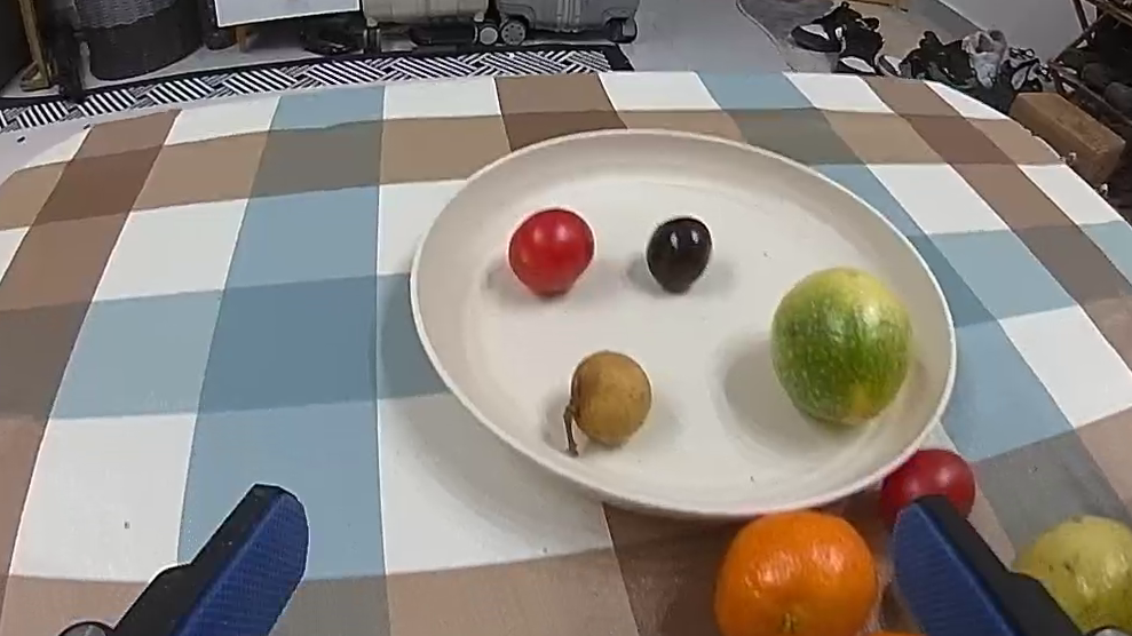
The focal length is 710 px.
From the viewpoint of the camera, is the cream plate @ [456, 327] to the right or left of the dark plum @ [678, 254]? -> left
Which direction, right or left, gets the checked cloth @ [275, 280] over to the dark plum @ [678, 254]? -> right
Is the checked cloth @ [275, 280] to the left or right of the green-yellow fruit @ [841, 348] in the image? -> left
